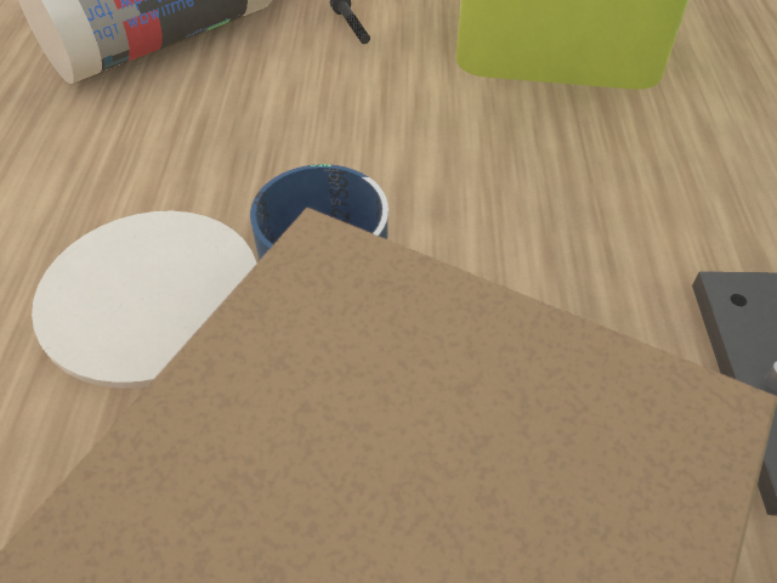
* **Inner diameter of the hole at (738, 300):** 0.6cm
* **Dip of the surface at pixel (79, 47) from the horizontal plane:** 90 degrees
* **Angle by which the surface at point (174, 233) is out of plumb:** 90 degrees
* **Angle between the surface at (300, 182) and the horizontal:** 89 degrees
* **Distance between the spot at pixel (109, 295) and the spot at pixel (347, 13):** 21.7cm
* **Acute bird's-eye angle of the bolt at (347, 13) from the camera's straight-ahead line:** 22 degrees
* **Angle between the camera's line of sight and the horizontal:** 50 degrees
